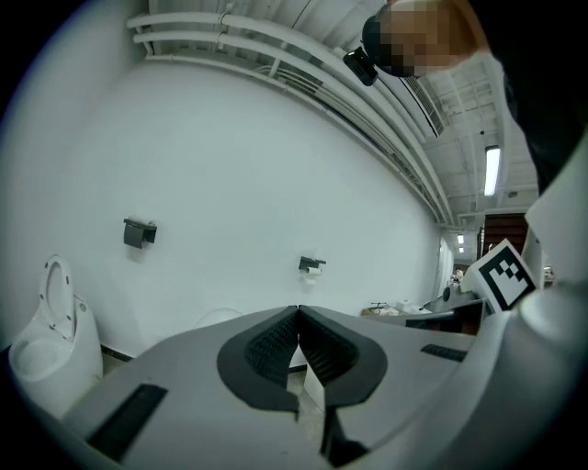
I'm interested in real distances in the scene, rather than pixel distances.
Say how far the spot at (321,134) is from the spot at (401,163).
I'd say 56.6 inches.
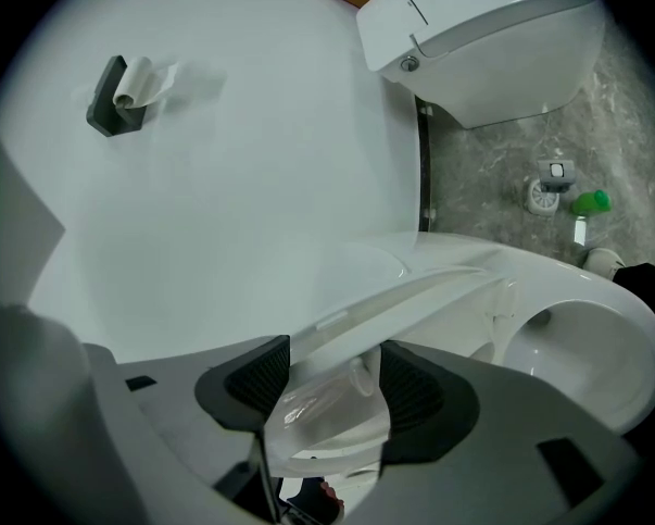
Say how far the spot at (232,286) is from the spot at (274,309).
I'd say 4.8 inches.
